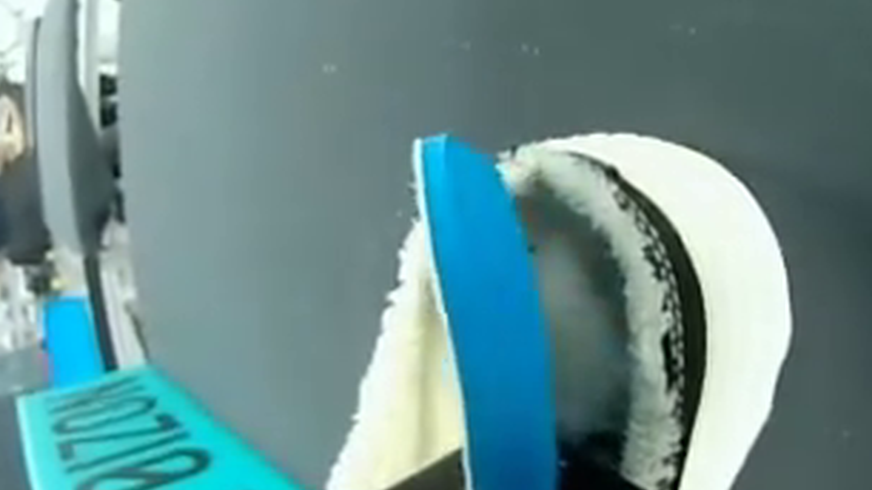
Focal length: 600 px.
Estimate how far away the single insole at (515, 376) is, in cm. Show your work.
True size ≈ 1.3 cm
Endpoints: (461, 386), (551, 371)
Size in the image = √((551 − 461)² + (386 − 371)²) = 91 px
Depth = focal length × true size ÷ size in the image = 600 × 1.3 ÷ 91 = 8.6 cm
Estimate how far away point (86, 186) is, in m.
0.959
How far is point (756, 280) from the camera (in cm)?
11.7
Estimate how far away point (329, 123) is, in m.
0.231
